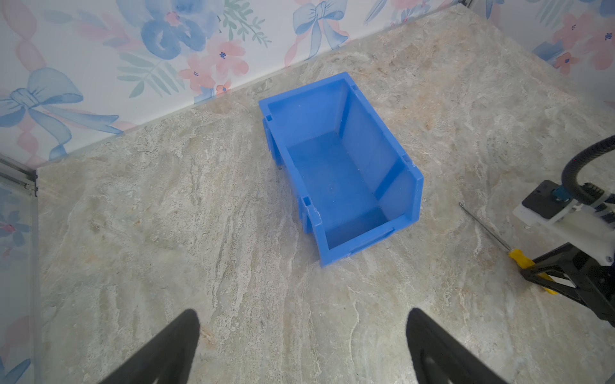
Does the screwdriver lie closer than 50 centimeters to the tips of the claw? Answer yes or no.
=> Yes.
